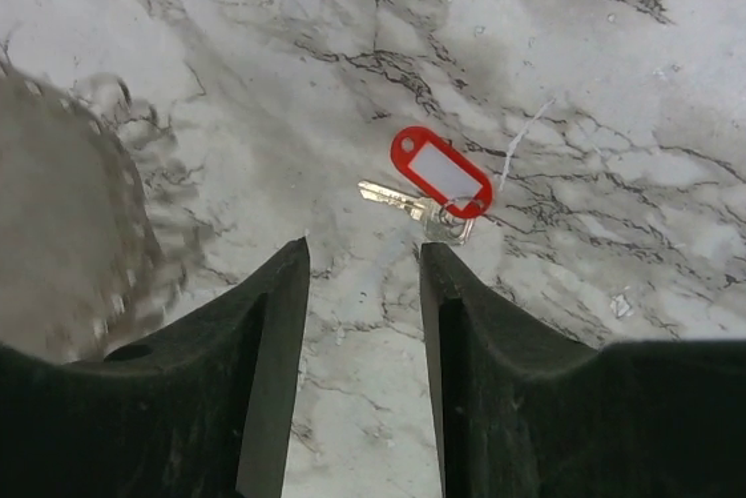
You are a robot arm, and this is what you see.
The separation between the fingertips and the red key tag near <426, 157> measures 3 inches.
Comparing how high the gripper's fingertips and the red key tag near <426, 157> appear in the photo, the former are lower.
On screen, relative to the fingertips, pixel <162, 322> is lower.
